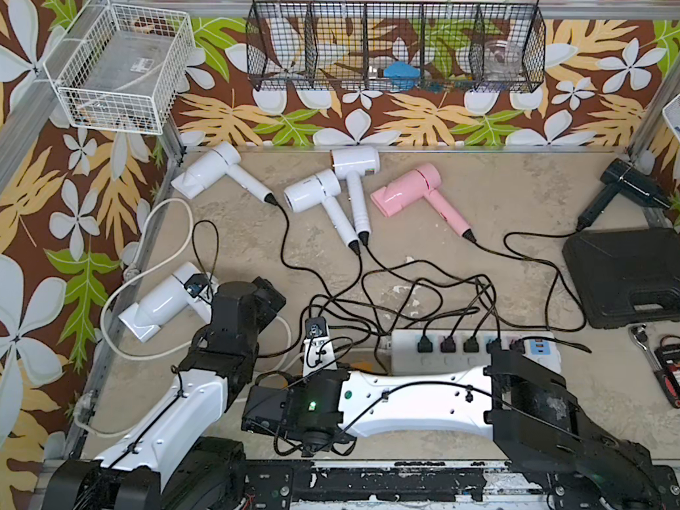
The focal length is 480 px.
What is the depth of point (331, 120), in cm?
120.3
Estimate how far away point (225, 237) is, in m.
1.068
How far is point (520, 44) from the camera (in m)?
0.997
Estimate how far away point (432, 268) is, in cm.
101.0
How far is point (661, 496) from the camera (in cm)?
75.1
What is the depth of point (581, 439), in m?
0.538
